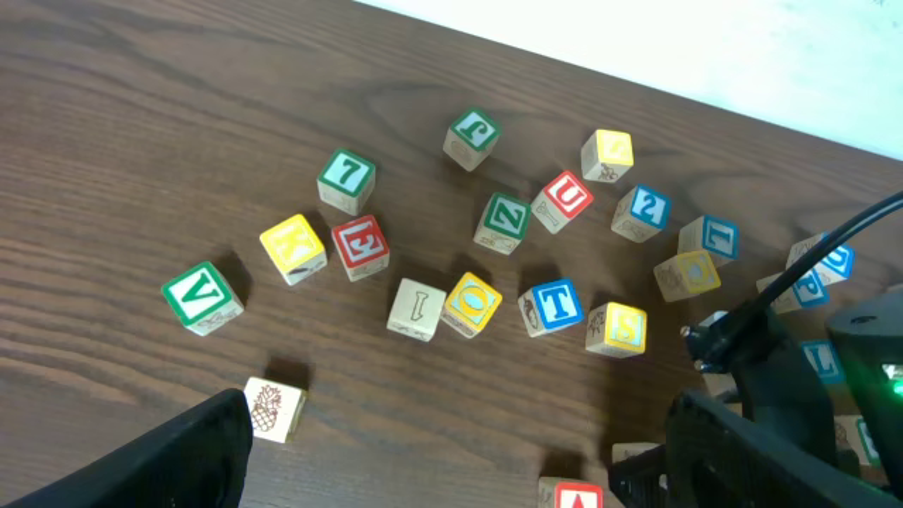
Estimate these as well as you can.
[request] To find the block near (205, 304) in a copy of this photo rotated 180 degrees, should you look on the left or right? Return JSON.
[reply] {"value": "right"}
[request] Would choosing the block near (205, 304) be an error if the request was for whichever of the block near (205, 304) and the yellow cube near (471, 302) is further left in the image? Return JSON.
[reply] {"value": "no"}
